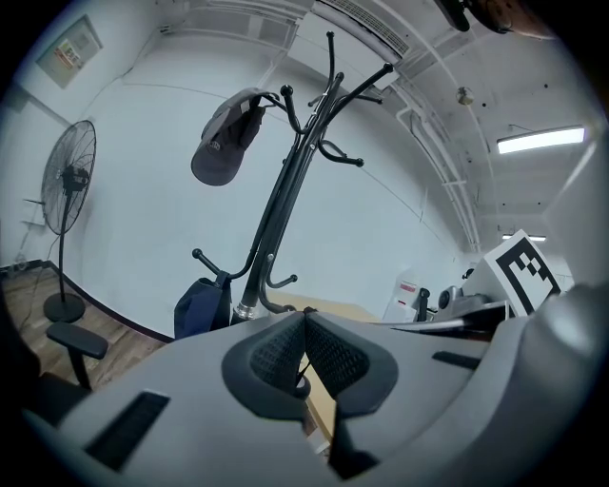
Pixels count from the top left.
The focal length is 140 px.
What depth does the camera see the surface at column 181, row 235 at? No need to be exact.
32 inches
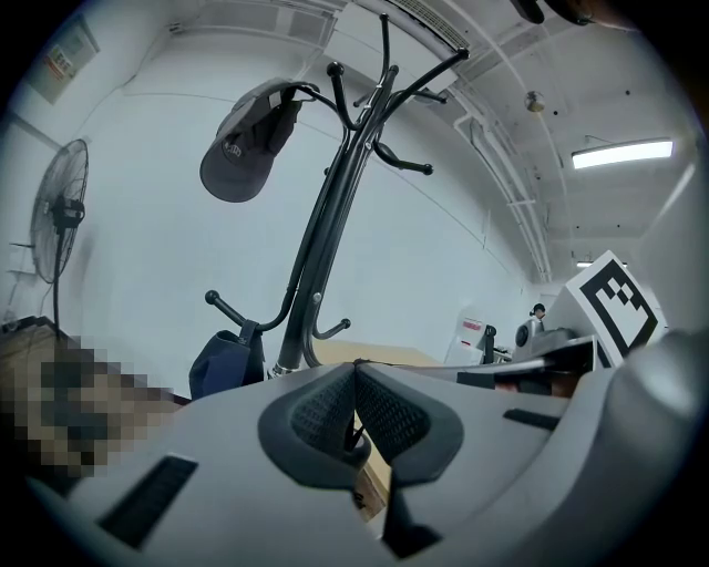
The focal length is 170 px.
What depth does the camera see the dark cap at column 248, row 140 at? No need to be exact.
9 inches
